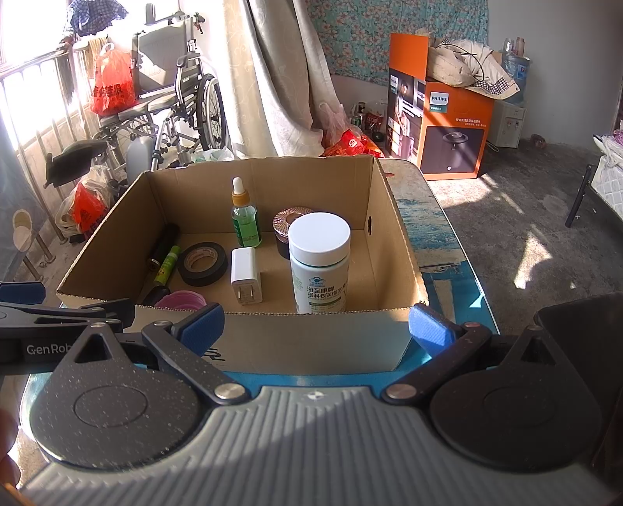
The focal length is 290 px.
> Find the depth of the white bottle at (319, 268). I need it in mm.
The camera is 240 millimeters from the white bottle at (319, 268).
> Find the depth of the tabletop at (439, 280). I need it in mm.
The camera is 337 millimeters from the tabletop at (439, 280).
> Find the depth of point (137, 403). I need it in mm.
The camera is 47 millimeters from point (137, 403).
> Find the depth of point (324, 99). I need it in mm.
The camera is 1353 millimeters from point (324, 99).
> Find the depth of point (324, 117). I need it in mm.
The camera is 1442 millimeters from point (324, 117).
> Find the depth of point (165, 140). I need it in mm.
The camera is 1071 millimeters from point (165, 140).
